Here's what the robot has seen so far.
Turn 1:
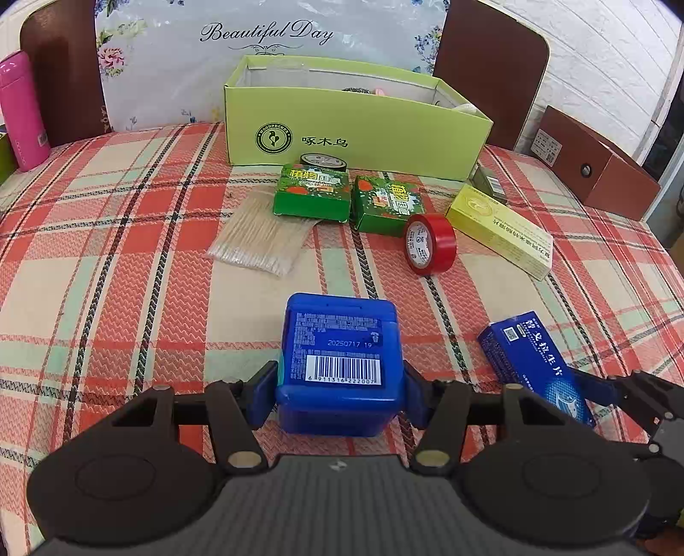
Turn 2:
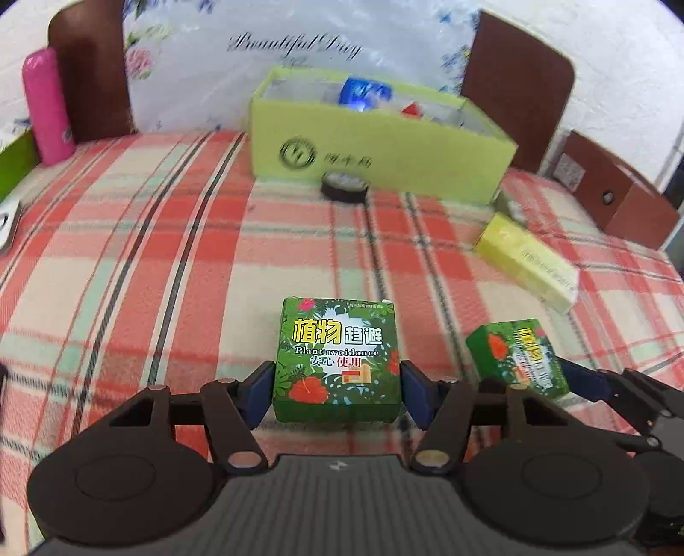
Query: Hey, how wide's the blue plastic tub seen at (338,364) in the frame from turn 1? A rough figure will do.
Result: 5 cm
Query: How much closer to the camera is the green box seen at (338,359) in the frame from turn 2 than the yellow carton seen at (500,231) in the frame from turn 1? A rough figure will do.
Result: 13 cm
